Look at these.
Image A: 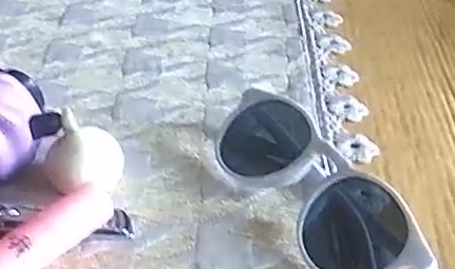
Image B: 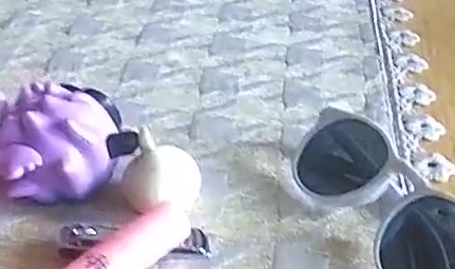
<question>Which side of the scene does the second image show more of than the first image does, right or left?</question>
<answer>left</answer>
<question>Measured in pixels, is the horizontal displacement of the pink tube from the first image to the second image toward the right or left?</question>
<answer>right</answer>
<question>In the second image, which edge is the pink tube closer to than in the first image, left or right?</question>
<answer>right</answer>
